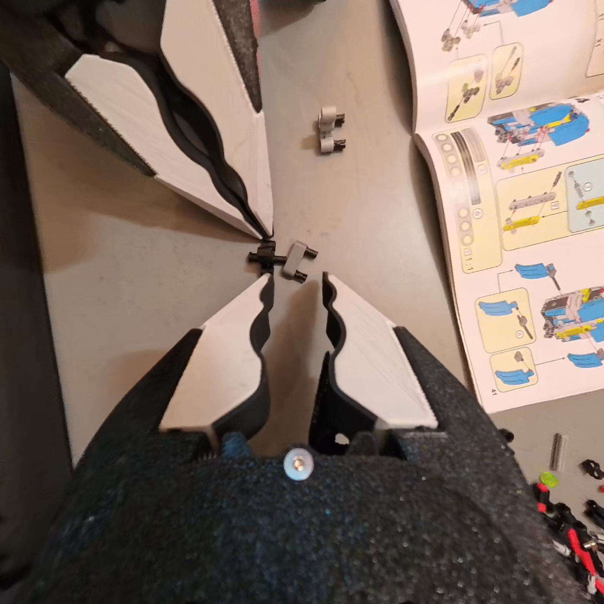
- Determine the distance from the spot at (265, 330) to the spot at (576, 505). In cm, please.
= 23.4
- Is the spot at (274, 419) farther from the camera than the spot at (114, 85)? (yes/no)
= Yes
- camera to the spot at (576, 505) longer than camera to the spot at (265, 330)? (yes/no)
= Yes
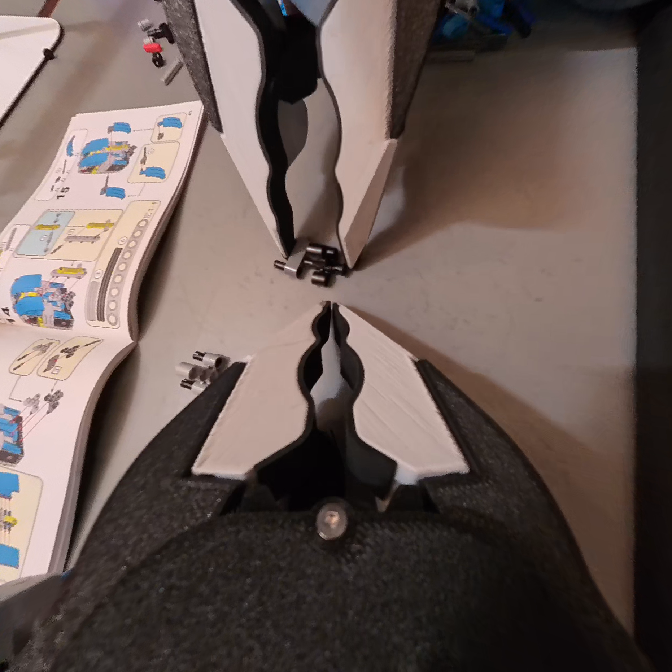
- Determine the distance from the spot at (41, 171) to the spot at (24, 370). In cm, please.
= 18.0
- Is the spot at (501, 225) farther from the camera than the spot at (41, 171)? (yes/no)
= No
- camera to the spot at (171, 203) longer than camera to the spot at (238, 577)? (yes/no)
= Yes
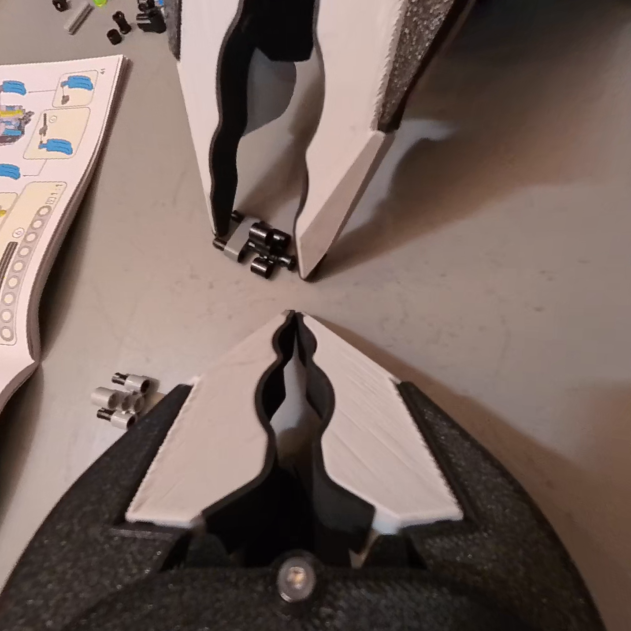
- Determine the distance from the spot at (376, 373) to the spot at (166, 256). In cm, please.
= 12.8
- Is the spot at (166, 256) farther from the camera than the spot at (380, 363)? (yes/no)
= Yes
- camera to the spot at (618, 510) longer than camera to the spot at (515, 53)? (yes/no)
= No
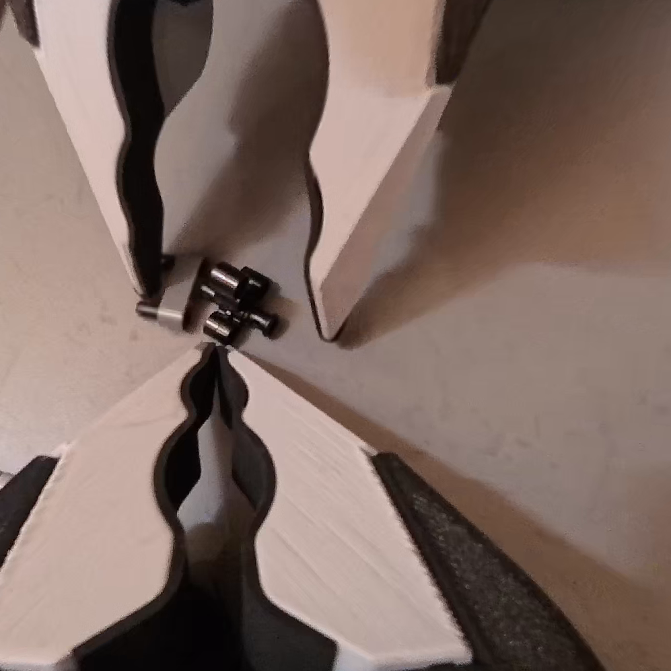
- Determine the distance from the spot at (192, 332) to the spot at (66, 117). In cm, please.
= 6.3
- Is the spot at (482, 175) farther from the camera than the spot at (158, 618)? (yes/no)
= Yes
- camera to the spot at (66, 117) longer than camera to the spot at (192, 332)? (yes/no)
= No
